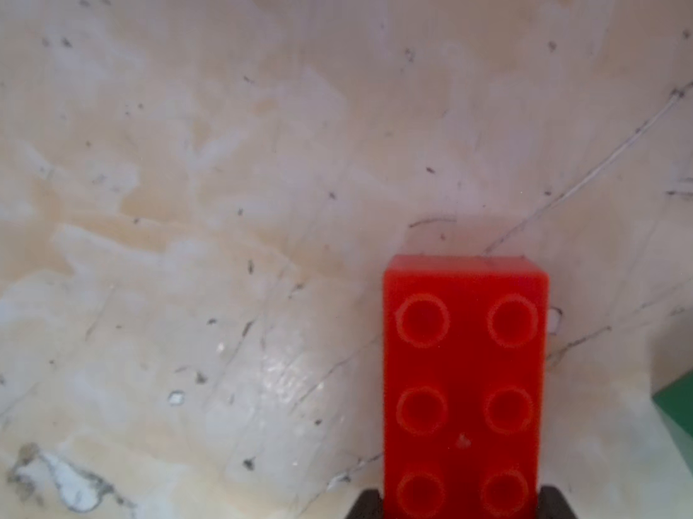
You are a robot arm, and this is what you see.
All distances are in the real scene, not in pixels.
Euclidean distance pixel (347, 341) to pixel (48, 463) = 0.075 m
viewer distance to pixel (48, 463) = 0.119 m
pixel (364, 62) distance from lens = 0.092 m
